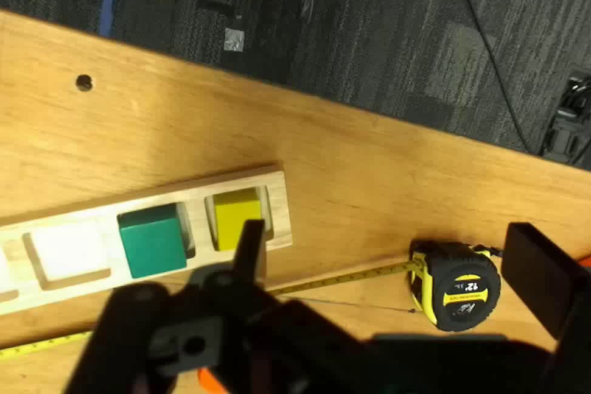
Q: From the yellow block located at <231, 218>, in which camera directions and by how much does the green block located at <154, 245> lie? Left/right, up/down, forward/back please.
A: 4.2 cm left, 1.4 cm down, 1.3 cm back
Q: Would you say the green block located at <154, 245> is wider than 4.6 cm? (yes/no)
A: No
